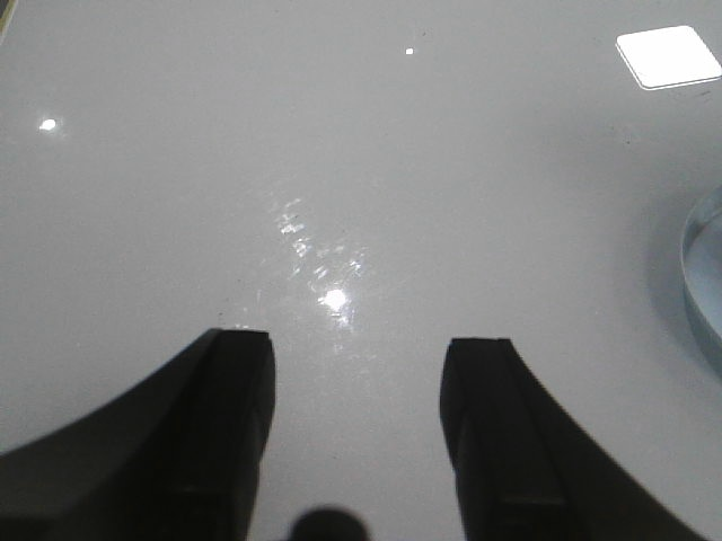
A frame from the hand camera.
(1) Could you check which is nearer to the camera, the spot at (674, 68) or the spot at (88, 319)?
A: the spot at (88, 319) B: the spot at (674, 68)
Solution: A
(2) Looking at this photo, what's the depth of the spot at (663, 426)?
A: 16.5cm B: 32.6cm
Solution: B
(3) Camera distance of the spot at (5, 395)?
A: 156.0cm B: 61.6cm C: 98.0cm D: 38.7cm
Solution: D
